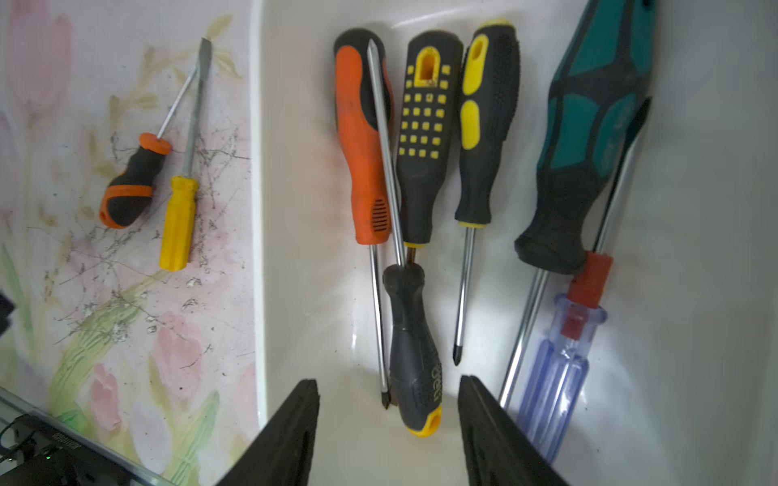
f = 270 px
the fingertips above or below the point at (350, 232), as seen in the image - below
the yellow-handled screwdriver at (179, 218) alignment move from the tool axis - 0.156 m to the left and 0.008 m up
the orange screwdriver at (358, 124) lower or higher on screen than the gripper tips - higher
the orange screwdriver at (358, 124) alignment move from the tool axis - 0.014 m to the left and 0.075 m up
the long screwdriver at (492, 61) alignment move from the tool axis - 0.044 m to the right and 0.098 m up
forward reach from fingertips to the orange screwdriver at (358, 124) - 0.079 m
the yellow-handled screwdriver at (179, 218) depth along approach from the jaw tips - 0.125 m
